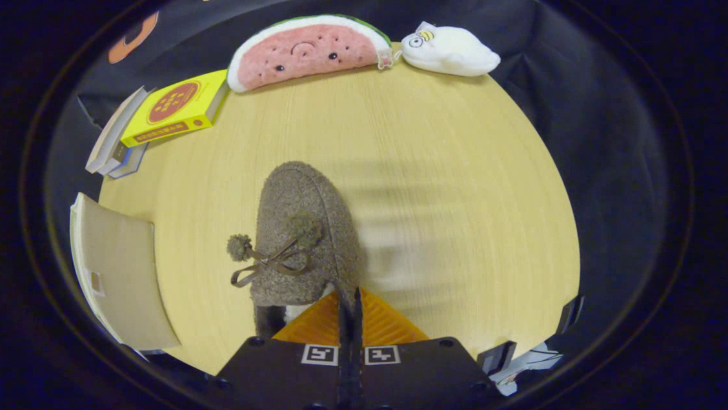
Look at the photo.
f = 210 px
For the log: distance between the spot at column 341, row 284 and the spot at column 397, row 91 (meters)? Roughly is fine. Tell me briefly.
My estimate is 0.34 m.
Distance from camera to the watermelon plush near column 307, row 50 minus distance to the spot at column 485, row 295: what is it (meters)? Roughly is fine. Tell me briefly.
By about 0.05 m.
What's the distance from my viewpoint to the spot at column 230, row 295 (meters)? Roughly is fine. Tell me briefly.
Roughly 0.18 m from the viewpoint.
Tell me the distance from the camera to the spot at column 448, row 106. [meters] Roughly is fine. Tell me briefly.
It's roughly 0.29 m from the lens.
